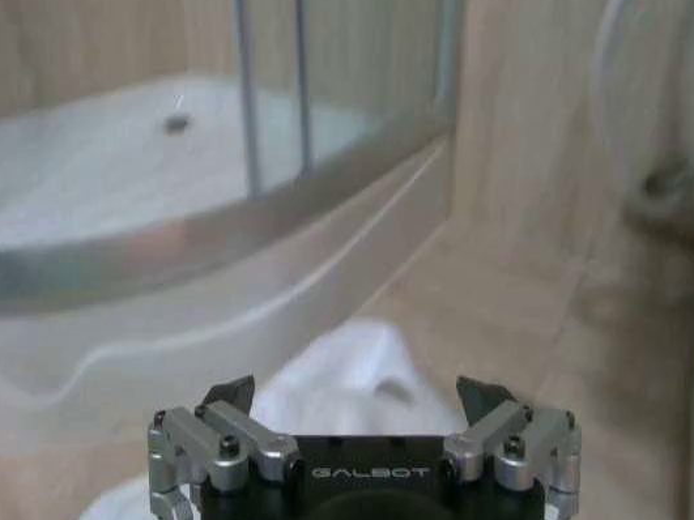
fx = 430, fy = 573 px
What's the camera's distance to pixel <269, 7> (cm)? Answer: 53.7
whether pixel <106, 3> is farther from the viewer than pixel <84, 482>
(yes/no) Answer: Yes.
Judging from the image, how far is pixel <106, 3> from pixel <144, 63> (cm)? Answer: 14.8
